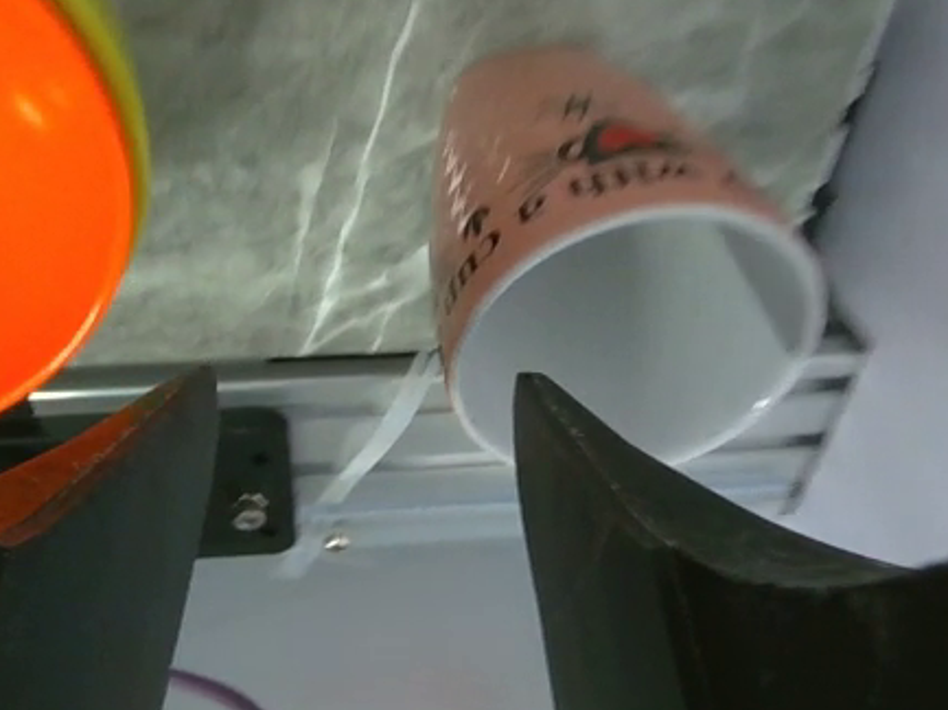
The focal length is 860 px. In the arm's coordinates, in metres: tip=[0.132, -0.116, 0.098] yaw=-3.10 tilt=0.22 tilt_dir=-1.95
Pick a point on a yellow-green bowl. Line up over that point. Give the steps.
Yellow-green bowl: at (99, 44)
Going straight down, the gripper lands at: (340, 127)
Error right in the picture: about -0.038 m
Error up in the picture: about 0.053 m
Picture right, in the arm's axes = (cos(yaw), sin(yaw)) = (cos(-3.10), sin(-3.10)) = (-0.999, -0.042)
Picture up, in the arm's axes = (-sin(yaw), cos(yaw)) = (0.042, -0.999)
Move = error right * picture right + error up * picture up = -0.038 * (-0.999, -0.042) + 0.053 * (0.042, -0.999) = (0.040, -0.051) m
Goal = tip + move = (0.132, -0.116) + (0.040, -0.051) = (0.172, -0.167) m
Distance to move = sqrt(0.040^2 + (-0.051)^2) = 0.065 m
Lined up already (within 0.02 m)? 0.065 >= 0.02, so no
